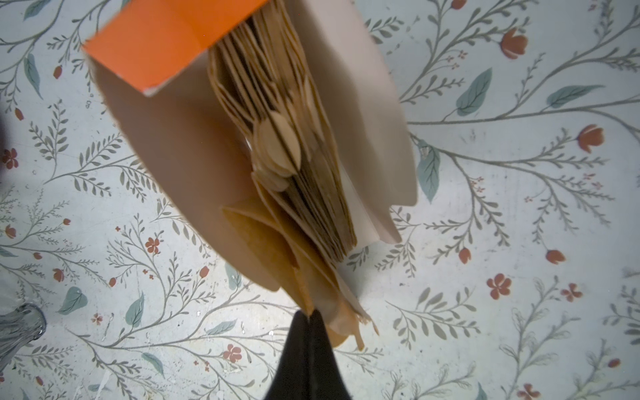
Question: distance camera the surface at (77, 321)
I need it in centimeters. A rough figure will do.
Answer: 20

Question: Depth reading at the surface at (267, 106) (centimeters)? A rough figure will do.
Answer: 7

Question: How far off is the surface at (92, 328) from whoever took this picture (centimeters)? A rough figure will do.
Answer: 20

